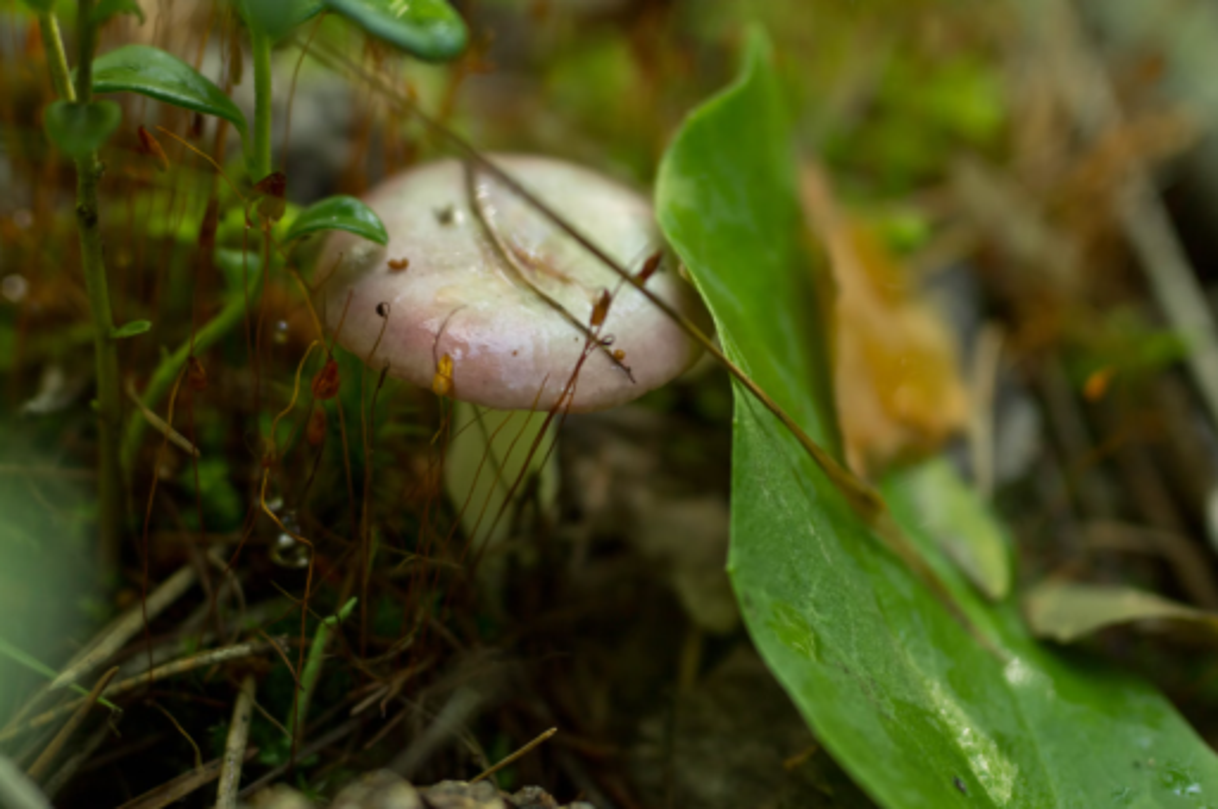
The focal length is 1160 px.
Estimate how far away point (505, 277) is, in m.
0.11
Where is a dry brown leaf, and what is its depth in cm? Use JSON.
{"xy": [883, 346], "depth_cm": 17.0}
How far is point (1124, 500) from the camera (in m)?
0.18
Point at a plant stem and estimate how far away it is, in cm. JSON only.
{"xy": [179, 360], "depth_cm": 11.6}
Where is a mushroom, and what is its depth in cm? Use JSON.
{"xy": [505, 303], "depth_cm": 11.0}
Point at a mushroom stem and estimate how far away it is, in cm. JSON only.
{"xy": [498, 469], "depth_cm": 12.1}
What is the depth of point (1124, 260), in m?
0.22
